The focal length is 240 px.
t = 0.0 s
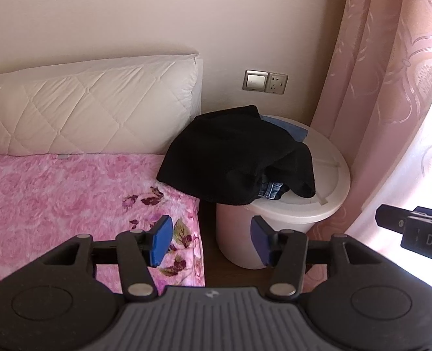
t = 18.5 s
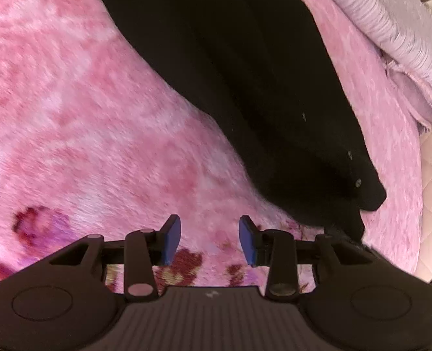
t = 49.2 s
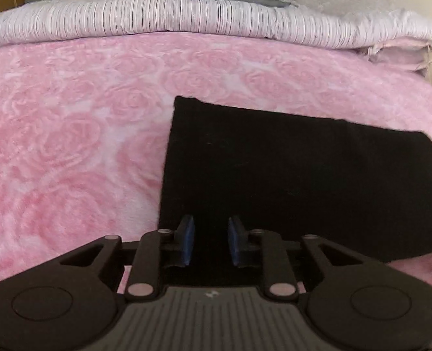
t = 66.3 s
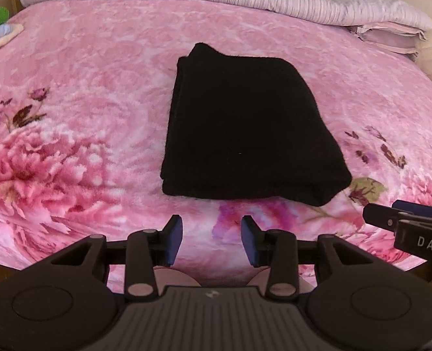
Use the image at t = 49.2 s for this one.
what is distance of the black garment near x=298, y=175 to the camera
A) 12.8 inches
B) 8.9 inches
B) 8.9 inches
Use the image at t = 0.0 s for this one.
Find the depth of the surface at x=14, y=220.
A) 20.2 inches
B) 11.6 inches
A) 20.2 inches
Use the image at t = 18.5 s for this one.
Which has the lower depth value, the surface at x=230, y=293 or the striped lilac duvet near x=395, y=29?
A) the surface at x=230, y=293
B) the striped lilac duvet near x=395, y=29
A) the surface at x=230, y=293
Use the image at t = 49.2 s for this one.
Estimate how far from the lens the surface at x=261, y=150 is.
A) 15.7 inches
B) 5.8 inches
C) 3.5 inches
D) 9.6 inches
D) 9.6 inches
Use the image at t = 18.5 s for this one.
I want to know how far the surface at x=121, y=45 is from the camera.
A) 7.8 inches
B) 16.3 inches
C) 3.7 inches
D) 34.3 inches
A) 7.8 inches
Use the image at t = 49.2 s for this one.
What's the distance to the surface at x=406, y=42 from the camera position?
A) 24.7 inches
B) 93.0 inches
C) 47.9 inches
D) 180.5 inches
A) 24.7 inches
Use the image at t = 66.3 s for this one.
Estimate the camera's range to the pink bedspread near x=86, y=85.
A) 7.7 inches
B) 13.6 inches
B) 13.6 inches
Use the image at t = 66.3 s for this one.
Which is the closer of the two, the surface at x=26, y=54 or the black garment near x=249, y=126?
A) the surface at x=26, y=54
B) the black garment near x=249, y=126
B) the black garment near x=249, y=126
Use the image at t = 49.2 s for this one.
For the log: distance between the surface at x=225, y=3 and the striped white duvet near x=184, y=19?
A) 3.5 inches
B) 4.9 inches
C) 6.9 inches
B) 4.9 inches
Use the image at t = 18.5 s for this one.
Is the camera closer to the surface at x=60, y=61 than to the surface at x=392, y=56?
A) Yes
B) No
A) Yes
